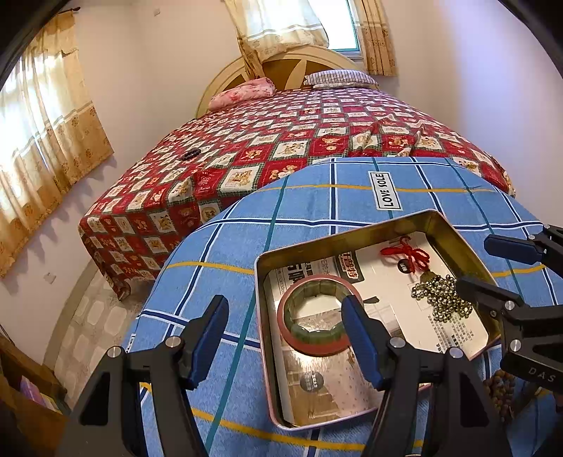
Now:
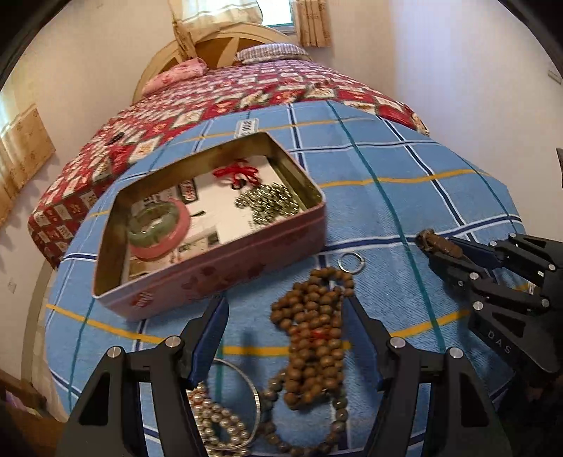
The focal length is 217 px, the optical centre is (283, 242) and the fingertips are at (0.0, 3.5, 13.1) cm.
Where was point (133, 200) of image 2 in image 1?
[275, 266]
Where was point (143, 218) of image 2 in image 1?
[297, 297]
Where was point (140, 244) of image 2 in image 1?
[315, 342]
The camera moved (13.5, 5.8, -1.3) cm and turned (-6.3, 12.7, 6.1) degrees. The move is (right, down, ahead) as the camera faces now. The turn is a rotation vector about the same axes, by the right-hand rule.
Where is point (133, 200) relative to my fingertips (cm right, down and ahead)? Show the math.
Same point in image 1: (275, 266)
Lens distortion: too large to triangulate
Estimated depth ≈ 22.5 cm
Right of the camera ≈ -19.1 cm
Down from the camera ≈ -5.3 cm
Offset = (right, down, depth) − fingertips = (-19.1, -5.3, 22.5) − (0.0, 3.5, 13.1) = (-19.1, -8.8, 9.4) cm
If I closed now, would that point be between the fingertips? no
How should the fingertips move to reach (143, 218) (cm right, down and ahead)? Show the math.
Same point in image 1: (297, 297)
Lens distortion: too large to triangulate
Estimated depth ≈ 21.2 cm
Right of the camera ≈ -16.2 cm
Down from the camera ≈ -2.7 cm
Offset = (right, down, depth) − fingertips = (-16.2, -2.7, 21.2) − (0.0, 3.5, 13.1) = (-16.2, -6.2, 8.1) cm
If I closed now, would that point be between the fingertips? no
